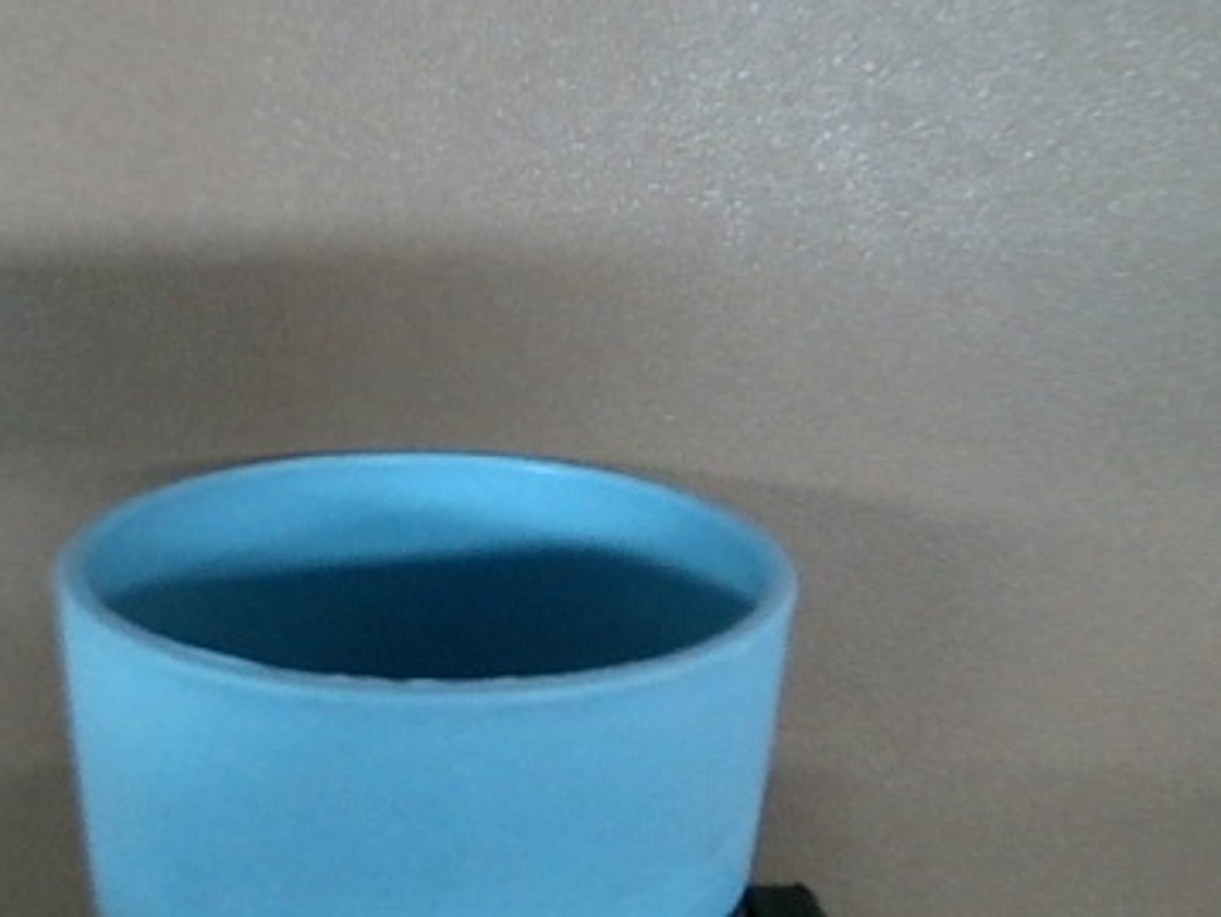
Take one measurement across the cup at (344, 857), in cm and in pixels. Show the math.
True span ≈ 7.1 cm
Endpoints: (86, 857), (752, 857)
Span in pixels = 752 - 86 = 666 px
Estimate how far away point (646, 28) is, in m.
0.170
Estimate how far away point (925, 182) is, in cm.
17.1
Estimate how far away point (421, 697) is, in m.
0.116
